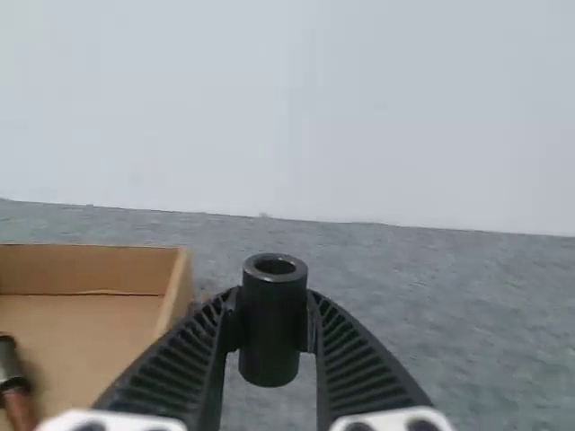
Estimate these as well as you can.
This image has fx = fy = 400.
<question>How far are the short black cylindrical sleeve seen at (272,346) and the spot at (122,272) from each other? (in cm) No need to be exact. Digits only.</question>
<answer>21</answer>
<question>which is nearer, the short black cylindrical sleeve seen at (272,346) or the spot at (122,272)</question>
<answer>short black cylindrical sleeve seen at (272,346)</answer>
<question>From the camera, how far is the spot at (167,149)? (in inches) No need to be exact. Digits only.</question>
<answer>17</answer>
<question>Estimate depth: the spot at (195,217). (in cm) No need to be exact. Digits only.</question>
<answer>43</answer>
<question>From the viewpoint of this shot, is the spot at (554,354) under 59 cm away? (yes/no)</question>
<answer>Yes.</answer>
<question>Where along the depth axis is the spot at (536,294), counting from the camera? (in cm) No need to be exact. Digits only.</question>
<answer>33</answer>
